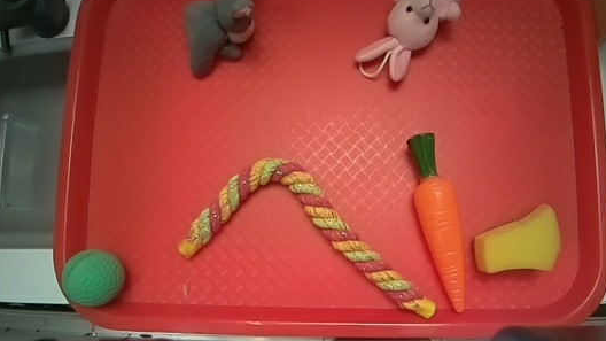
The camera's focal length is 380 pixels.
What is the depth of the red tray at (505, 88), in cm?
30.0
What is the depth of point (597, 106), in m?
0.282
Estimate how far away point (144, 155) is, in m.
0.300
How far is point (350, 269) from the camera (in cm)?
29.0
